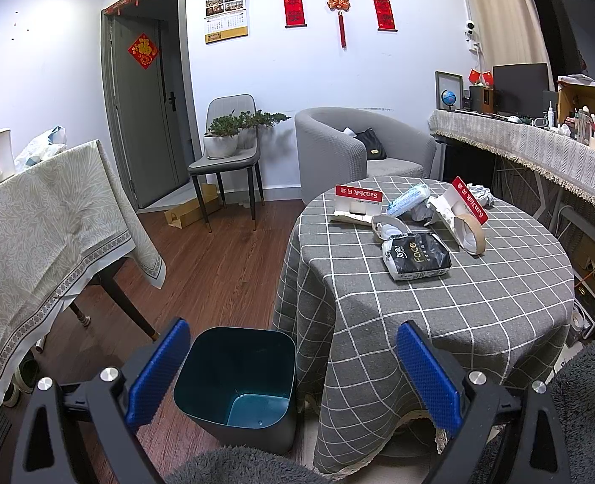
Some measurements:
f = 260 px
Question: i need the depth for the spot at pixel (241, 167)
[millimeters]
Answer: Roughly 1388 millimeters.

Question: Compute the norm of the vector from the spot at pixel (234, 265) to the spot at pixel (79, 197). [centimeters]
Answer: Straight line: 88.2 centimeters.

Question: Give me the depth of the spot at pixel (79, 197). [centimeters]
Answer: Close to 40.4 centimeters.

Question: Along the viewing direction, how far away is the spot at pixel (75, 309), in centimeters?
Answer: I'd estimate 80.8 centimeters.

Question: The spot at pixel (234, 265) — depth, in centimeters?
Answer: Its depth is about 124.6 centimeters.

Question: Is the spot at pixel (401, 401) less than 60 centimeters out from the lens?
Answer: yes

